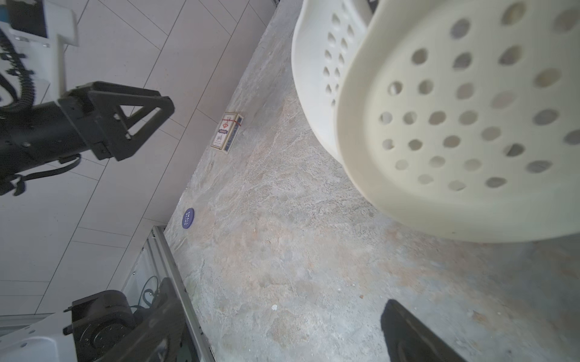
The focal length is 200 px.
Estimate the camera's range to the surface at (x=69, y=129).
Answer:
~23.4 centimeters
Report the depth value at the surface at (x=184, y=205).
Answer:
~54.5 centimeters
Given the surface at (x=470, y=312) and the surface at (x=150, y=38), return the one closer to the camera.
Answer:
the surface at (x=470, y=312)
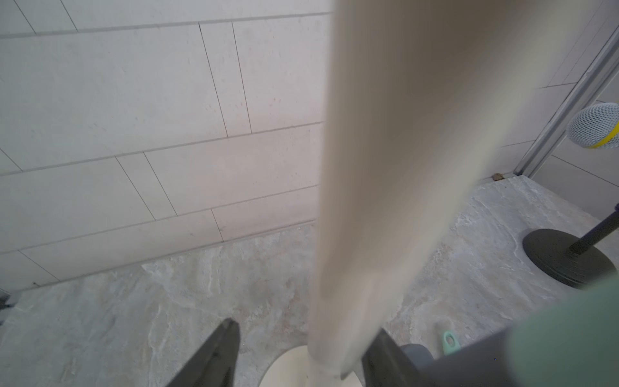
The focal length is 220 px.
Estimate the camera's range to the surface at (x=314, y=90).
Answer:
~32.5 centimeters
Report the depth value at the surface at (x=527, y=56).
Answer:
~3.9 centimeters
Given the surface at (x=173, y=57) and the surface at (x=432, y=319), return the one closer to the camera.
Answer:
the surface at (x=173, y=57)
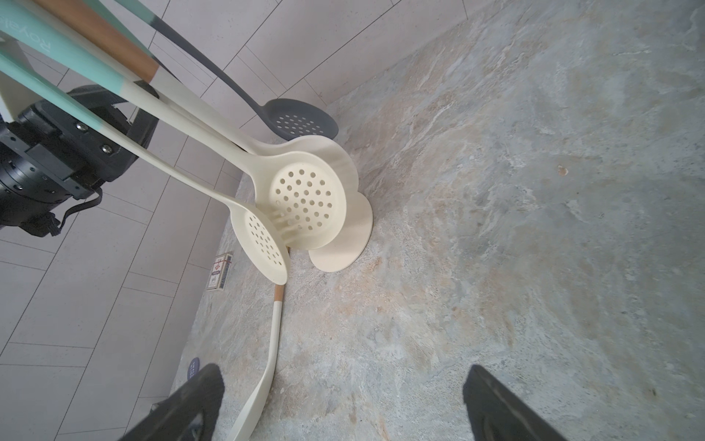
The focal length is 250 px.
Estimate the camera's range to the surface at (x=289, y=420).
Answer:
~36.3 centimeters
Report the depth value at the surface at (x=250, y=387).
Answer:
~44.3 centimeters
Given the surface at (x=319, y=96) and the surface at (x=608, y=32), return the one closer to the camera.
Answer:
the surface at (x=608, y=32)
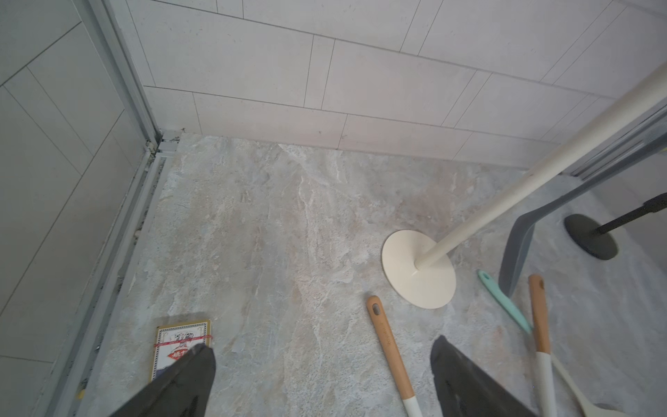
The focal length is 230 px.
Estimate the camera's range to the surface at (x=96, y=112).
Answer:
~31.4 centimeters
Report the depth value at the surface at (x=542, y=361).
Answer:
~35.8 centimeters
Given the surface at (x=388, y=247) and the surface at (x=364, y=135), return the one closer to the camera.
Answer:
the surface at (x=388, y=247)
